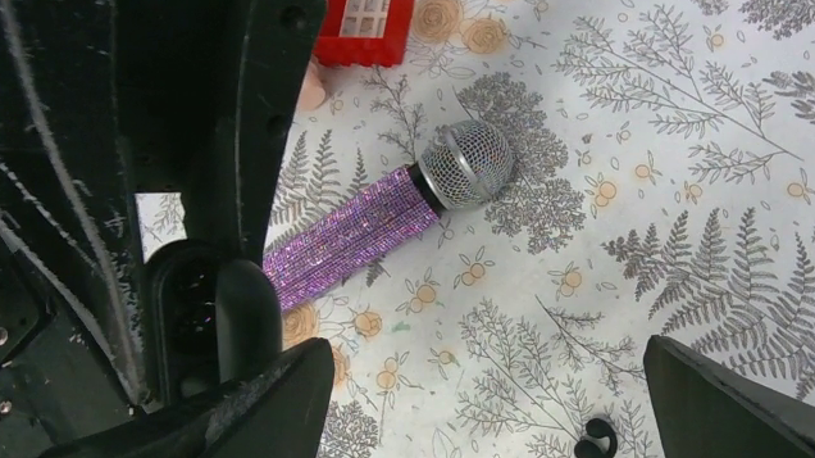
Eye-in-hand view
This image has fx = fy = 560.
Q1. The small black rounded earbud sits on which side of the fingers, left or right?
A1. right

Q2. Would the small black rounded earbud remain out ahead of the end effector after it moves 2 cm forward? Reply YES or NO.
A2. YES.

